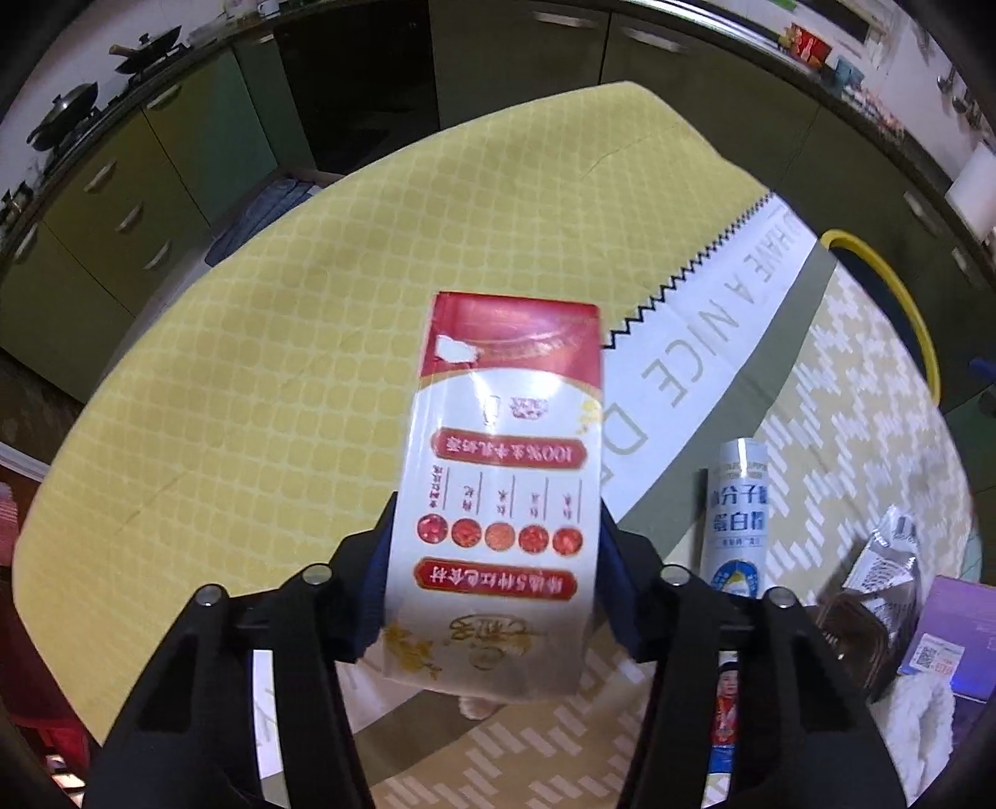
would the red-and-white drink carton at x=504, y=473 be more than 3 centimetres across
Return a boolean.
True

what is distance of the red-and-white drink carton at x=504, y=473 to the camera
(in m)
The red-and-white drink carton at x=504, y=473 sits about 0.096 metres away.

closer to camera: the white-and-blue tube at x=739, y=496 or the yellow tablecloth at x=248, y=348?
The white-and-blue tube is closest.

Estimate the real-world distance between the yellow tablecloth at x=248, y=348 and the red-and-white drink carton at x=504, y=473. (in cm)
About 12.0 centimetres, straight-line.

